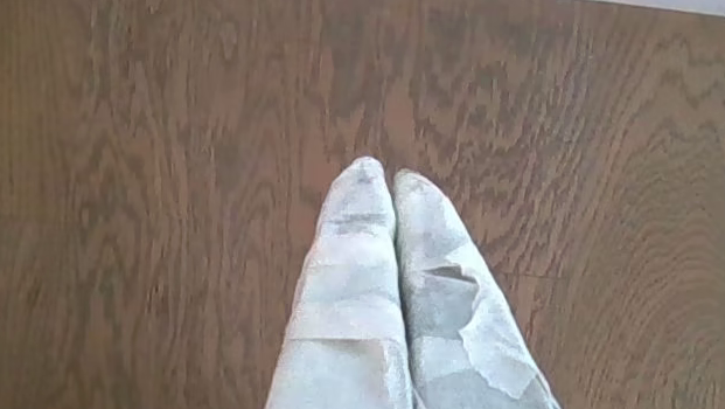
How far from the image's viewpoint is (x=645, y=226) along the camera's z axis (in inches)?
24.11

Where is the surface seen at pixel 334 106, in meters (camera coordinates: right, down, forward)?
(-0.023, -0.076, 0.589)

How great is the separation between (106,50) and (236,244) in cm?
18.1

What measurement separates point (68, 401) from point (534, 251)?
384 mm

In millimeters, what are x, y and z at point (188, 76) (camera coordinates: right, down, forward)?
(-137, -99, 581)

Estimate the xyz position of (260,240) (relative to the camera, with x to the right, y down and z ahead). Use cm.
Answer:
(-8.1, 2.8, 58.2)

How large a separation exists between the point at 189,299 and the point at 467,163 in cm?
24.2

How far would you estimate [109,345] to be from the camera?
56.9 centimetres

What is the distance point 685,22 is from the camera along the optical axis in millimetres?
613

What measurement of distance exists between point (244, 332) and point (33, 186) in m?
0.200

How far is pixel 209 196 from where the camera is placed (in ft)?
1.901

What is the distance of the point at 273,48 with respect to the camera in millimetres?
587

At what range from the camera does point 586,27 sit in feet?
1.990

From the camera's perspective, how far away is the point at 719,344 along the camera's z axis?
2.040 ft

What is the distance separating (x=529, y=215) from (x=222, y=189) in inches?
9.54

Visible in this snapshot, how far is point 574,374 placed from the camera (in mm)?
608

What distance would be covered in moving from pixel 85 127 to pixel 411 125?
0.254 metres

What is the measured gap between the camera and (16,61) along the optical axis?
0.570 m
